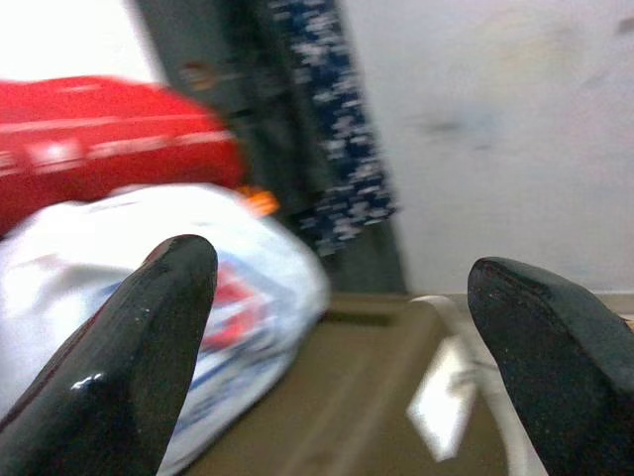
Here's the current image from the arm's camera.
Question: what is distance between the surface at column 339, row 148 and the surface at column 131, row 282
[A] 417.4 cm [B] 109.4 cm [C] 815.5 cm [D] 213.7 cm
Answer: [B] 109.4 cm

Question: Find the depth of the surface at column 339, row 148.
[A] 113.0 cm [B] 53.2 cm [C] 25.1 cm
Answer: [A] 113.0 cm

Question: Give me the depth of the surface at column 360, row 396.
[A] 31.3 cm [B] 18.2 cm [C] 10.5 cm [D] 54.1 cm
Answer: [A] 31.3 cm

